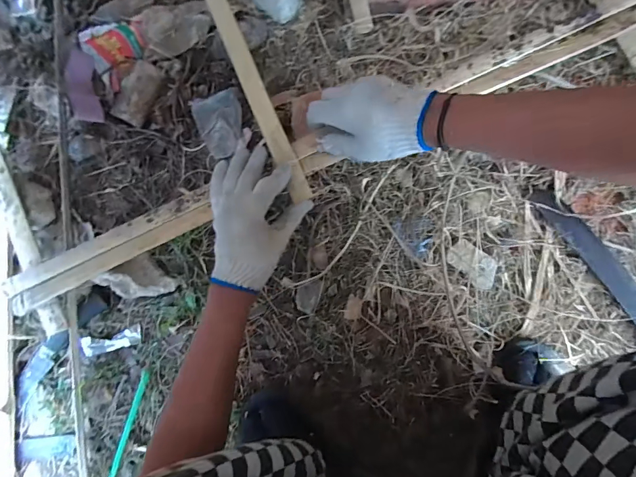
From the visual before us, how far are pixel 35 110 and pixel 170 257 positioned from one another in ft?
1.08

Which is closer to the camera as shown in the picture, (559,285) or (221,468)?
(221,468)

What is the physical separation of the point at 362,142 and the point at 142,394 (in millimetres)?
457

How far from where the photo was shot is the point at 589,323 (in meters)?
0.49

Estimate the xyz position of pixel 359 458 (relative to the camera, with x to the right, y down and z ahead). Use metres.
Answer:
(0.057, 0.298, 0.507)

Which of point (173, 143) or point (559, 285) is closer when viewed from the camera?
point (559, 285)

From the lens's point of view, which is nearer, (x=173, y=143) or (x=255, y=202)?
(x=255, y=202)

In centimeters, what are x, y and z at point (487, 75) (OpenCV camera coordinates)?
(21.0, -20.2, 46.5)

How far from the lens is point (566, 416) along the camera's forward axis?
0.29m

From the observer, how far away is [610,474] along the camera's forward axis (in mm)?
213

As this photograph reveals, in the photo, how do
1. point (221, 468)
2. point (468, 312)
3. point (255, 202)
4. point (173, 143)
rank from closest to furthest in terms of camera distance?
point (221, 468), point (255, 202), point (468, 312), point (173, 143)

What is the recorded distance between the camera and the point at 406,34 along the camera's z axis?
540 millimetres

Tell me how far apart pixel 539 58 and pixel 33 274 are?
0.72 meters

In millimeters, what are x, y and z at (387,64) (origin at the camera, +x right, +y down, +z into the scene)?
(99, -250, 536)

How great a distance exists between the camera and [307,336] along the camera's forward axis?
20.58 inches

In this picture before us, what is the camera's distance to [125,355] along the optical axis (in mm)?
544

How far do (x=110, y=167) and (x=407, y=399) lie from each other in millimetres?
538

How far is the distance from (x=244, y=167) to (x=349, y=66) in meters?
0.22

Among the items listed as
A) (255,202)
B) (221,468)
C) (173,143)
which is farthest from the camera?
(173,143)

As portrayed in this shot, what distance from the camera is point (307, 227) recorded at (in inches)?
20.70

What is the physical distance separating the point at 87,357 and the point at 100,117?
13.95 inches

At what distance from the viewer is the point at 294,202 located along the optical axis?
45.8 centimetres

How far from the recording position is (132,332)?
21.65 inches
